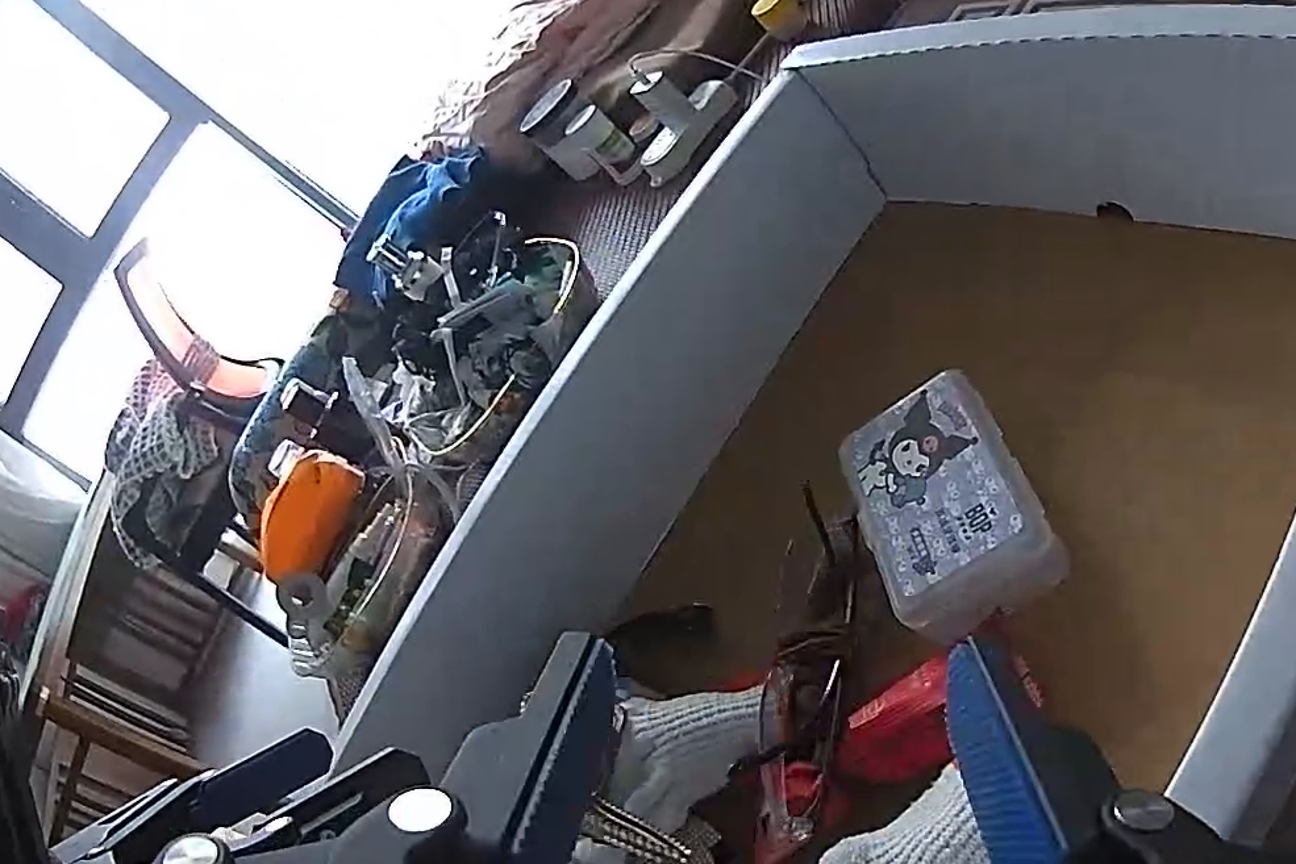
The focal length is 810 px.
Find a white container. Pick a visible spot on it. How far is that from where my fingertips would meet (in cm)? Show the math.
Where the fingertips would meet: at (775, 670), depth ≈ 12.9 cm
White container: at (957, 531), depth ≈ 25.9 cm
Ahead = object depth - fingertip depth = 25.9 - 12.9 = 13.0 cm
Right of the fingertips ≈ 6.0 cm
Down from the fingertips ≈ -0.9 cm
Straight-line distance = sqrt(ahead^2 + right^2 + down^2) = sqrt(13.0^2 + 6.0^2 + (-0.9)^2) = 14.3 cm
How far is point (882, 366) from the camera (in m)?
0.369
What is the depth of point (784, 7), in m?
0.787
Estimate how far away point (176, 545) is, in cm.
143.1
